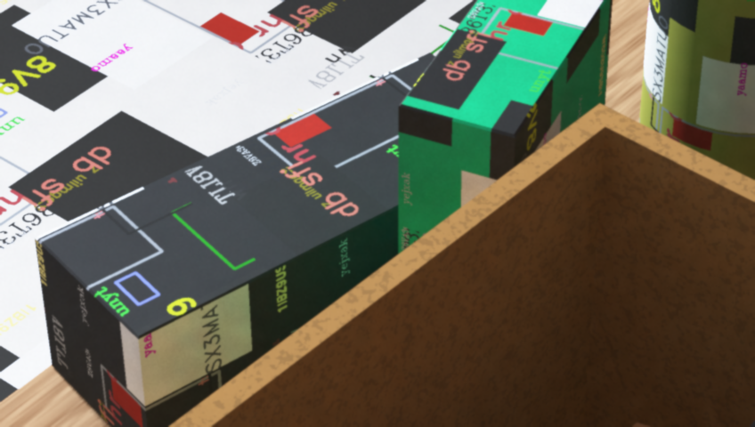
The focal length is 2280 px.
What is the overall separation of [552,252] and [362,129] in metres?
0.174

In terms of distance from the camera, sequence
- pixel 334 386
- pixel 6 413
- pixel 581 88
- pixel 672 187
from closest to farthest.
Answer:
pixel 334 386 → pixel 672 187 → pixel 581 88 → pixel 6 413

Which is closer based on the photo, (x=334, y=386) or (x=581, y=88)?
(x=334, y=386)

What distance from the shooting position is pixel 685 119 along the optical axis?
88.7cm

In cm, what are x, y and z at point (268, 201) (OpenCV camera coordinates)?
(-4.2, -0.5, 87.5)

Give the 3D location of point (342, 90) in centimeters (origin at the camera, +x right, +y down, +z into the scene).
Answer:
(-3.6, -12.6, 234.1)

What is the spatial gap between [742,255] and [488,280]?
0.082 meters

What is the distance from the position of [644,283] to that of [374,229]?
137 millimetres

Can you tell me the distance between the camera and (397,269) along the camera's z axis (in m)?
0.690

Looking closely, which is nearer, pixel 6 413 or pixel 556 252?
pixel 556 252

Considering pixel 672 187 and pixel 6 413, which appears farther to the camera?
pixel 6 413

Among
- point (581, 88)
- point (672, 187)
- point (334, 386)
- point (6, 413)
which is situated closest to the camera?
point (334, 386)

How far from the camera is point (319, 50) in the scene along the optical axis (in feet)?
7.858

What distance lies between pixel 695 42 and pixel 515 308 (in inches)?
6.50

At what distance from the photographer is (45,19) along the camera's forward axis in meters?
2.442

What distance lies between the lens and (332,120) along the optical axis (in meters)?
0.913

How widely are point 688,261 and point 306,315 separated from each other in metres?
0.180

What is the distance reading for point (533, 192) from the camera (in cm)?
72.6

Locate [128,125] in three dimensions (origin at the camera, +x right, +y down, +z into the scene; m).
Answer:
(-0.250, -0.088, 2.298)

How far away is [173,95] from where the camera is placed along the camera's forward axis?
7.665 feet

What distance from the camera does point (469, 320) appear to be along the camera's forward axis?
0.730 meters

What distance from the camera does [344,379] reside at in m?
0.685

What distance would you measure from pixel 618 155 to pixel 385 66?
5.359ft
